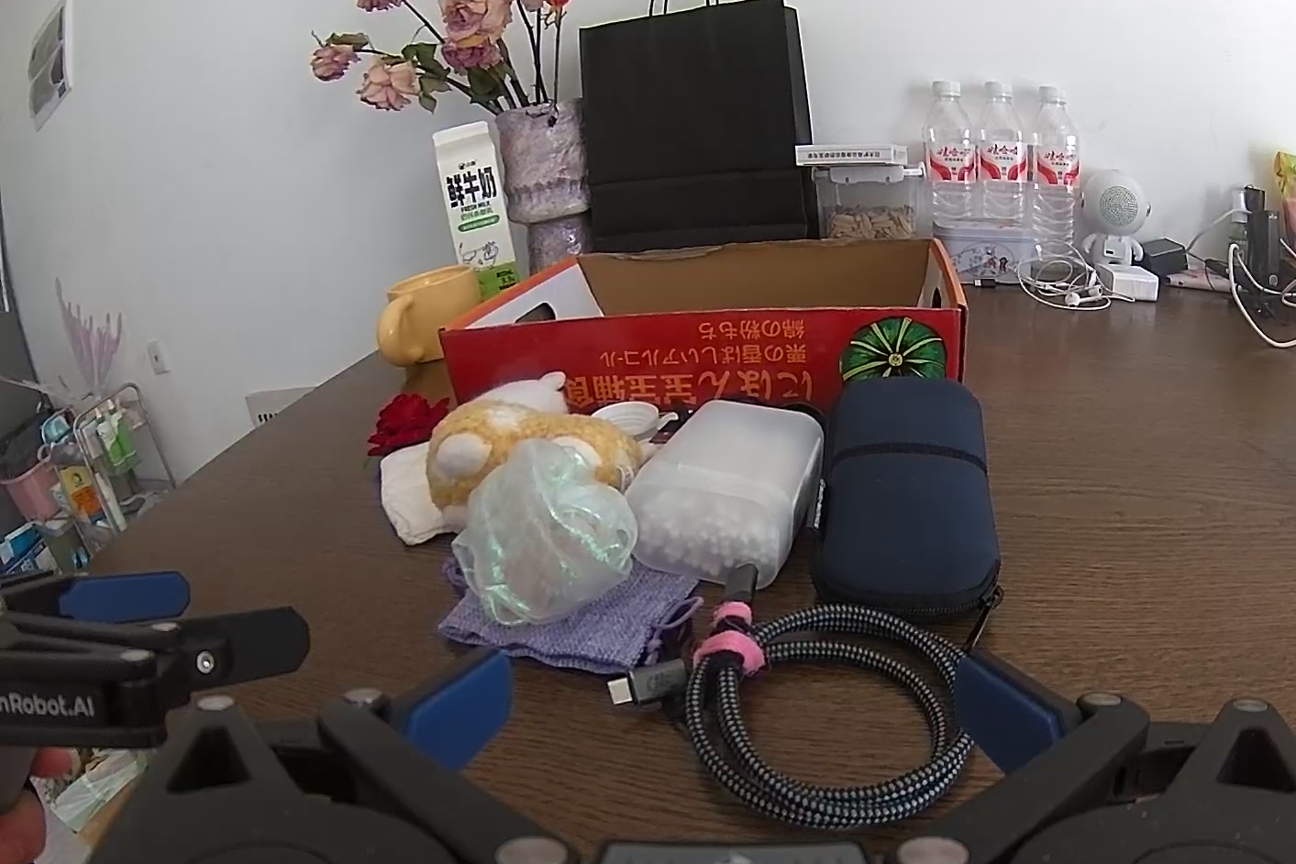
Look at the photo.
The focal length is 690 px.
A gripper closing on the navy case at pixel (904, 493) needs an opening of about 2.6 inches.
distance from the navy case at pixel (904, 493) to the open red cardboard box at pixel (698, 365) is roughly 6.7 inches
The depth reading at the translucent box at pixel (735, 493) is 10.0 inches.
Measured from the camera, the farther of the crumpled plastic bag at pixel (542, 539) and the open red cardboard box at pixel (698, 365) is the open red cardboard box.
